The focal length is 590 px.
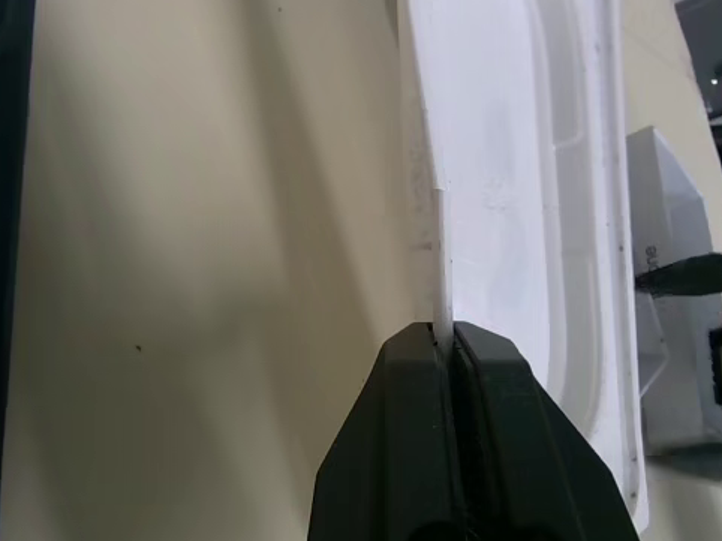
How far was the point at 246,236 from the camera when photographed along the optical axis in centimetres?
13.3

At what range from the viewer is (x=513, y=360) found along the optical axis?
0.257 ft

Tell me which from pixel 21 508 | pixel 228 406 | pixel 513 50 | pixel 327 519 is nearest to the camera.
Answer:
pixel 327 519

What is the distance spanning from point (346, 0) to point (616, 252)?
0.371ft

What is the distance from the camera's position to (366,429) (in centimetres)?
7.0

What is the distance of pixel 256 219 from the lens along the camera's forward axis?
0.448 feet

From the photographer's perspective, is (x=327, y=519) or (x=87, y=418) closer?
(x=327, y=519)

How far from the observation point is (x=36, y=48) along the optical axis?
10.9 cm

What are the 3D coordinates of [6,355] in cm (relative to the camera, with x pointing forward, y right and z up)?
(9.0, -5.4, -1.3)

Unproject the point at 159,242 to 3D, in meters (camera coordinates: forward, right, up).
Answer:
(0.117, -0.039, 0.005)

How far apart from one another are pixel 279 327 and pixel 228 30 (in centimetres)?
7.4

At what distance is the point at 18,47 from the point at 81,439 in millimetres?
66

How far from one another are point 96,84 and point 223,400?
6.6 centimetres

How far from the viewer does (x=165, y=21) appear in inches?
5.25

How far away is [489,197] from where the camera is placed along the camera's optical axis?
0.149 meters

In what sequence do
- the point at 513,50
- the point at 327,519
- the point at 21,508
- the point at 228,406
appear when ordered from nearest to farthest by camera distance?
1. the point at 327,519
2. the point at 21,508
3. the point at 228,406
4. the point at 513,50

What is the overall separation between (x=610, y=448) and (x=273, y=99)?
0.129 m

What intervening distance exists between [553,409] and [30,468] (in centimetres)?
7.8

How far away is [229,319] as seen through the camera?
0.124m

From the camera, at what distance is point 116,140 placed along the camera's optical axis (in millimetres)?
116

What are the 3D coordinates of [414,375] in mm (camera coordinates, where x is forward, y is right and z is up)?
(74, 7, -13)

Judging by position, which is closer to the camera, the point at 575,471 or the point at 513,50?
the point at 575,471

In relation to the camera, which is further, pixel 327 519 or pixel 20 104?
pixel 20 104
